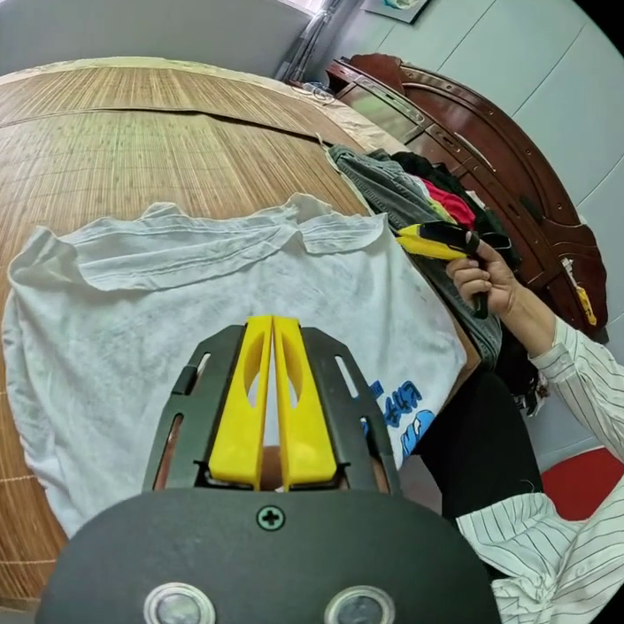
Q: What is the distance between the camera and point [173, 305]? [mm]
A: The camera is 305 mm from point [173, 305].
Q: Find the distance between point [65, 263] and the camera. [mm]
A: 201 mm.
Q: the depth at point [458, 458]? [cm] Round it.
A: It's 64 cm away.
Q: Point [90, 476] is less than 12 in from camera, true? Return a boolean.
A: true
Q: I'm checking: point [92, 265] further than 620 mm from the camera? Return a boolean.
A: false
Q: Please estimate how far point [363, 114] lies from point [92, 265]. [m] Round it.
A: They're about 2.55 m apart.
